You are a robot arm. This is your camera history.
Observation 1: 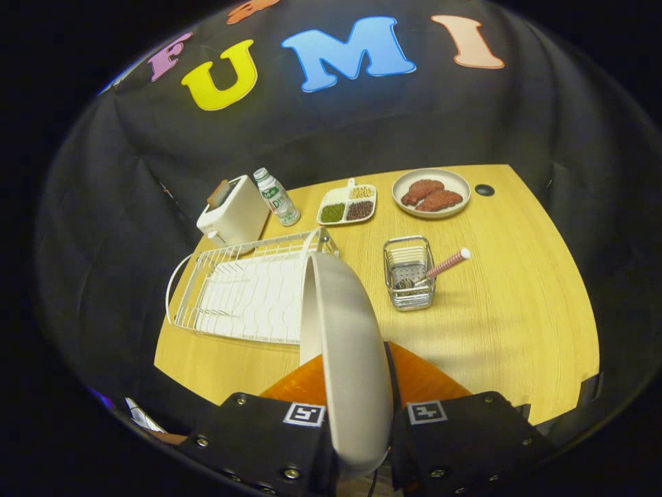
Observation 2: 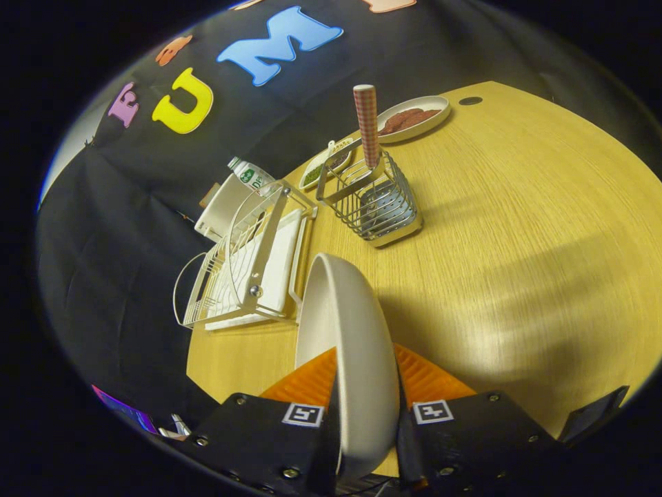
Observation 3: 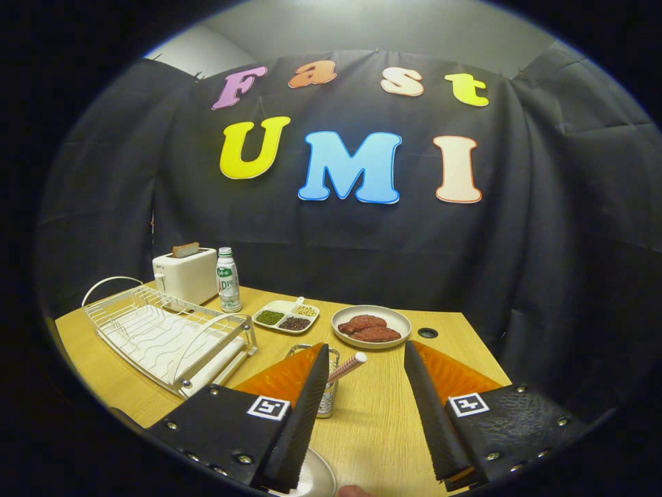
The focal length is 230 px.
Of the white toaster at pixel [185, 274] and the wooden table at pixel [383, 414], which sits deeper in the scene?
white toaster
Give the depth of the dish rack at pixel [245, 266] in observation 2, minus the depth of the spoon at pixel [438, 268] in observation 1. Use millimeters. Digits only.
241
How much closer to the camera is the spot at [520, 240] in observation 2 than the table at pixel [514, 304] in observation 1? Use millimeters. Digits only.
134
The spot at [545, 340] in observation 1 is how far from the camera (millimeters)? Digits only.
203
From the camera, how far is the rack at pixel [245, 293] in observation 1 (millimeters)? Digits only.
524
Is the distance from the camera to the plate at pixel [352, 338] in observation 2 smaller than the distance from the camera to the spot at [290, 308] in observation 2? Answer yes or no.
yes
